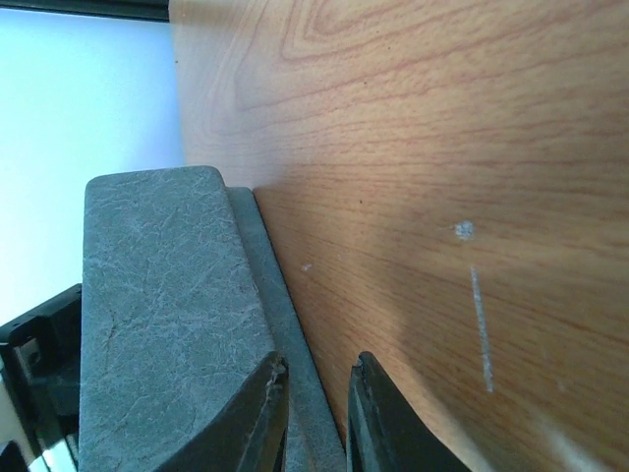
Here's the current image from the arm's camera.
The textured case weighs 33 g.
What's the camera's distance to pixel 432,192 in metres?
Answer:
0.082 m
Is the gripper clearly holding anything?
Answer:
No, nothing clearly gripped
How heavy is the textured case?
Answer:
33 g
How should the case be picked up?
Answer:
Grip it gently across its narrow sides so the textured covering isn't scuffed.
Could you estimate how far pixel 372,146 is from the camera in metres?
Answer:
0.102 m
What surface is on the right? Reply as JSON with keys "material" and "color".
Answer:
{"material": "wood or wood-grain", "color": "brown"}
